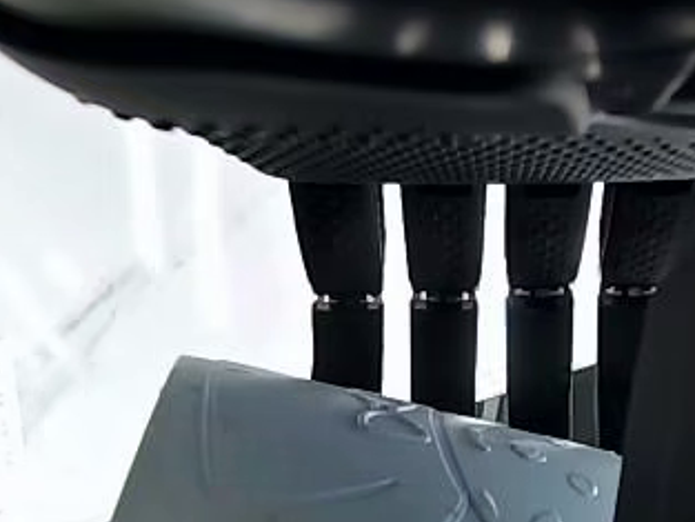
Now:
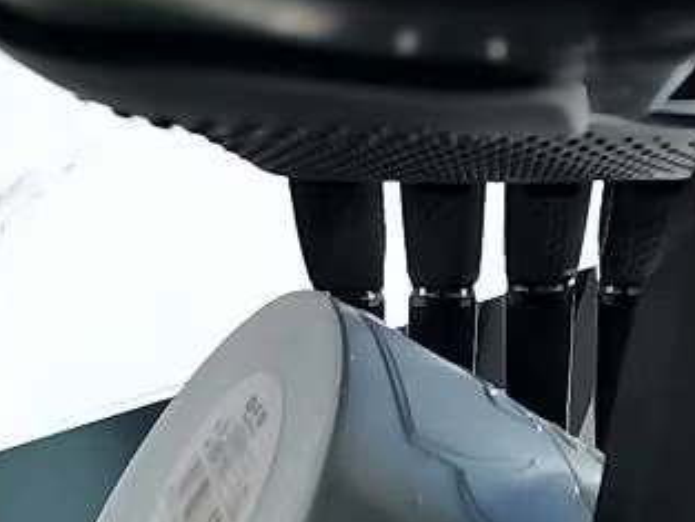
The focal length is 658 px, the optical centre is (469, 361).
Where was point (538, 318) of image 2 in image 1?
moved
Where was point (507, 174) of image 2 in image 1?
on the gripper
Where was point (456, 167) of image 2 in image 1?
on the gripper
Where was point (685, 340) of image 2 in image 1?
on the gripper
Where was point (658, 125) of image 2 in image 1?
on the gripper
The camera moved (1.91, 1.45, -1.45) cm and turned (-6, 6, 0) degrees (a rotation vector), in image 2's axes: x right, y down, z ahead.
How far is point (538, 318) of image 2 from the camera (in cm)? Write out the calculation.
In image 1: it moved, so can't triangulate
Depth ≈ 14.3 cm
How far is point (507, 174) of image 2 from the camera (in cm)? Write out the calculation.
In image 1: it moves with the camera, so can't triangulate
Depth ≈ 8.0 cm
